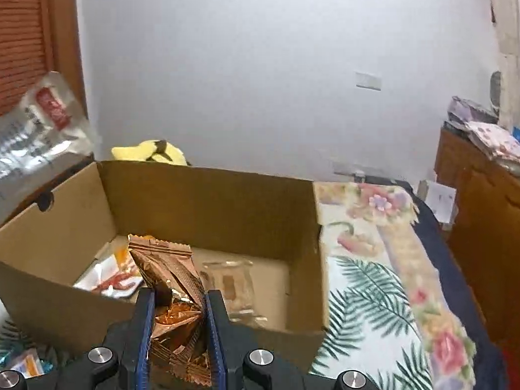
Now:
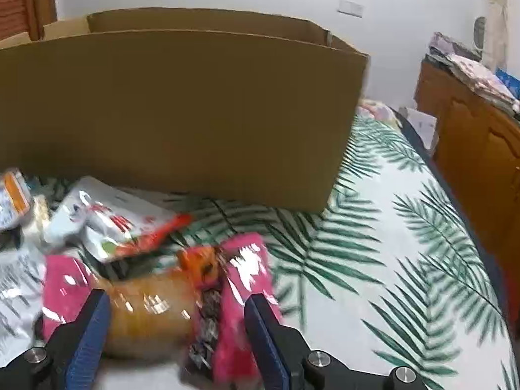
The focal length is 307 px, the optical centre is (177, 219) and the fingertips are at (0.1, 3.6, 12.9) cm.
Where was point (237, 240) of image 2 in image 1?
out of view
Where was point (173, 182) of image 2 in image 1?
[162, 374]
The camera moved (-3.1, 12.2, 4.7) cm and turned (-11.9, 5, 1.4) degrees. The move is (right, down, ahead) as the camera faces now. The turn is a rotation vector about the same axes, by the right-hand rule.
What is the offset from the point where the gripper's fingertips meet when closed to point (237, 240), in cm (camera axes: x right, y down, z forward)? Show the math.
Match in image 1: out of view, so can't triangulate
Estimated depth ≈ 15.2 cm
Right of the camera = (x - centre x) × depth / focal length = (237 - 177) × 15.2 / 307 = 3.0 cm
Down from the camera = (y - centre y) × depth / focal length = (240 - 219) × 15.2 / 307 = 1.0 cm
Offset = (right, down, depth) - fingertips = (3.0, 1.0, 15.2) - (0.1, 3.6, 12.9) = (2.9, -2.6, 2.3) cm
Between the fingers? no
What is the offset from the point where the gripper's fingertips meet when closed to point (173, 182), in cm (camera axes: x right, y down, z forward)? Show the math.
Match in image 1: (162, 374)
Lens distortion: too large to triangulate
Estimated depth ≈ 22.9 cm
Right of the camera = (x - centre x) × depth / focal length = (173 - 177) × 22.9 / 307 = -0.3 cm
Down from the camera = (y - centre y) × depth / focal length = (182 - 219) × 22.9 / 307 = -2.8 cm
Offset = (right, down, depth) - fingertips = (-0.3, -2.8, 22.9) - (0.1, 3.6, 12.9) = (-0.4, -6.4, 10.0) cm
Between the fingers? no
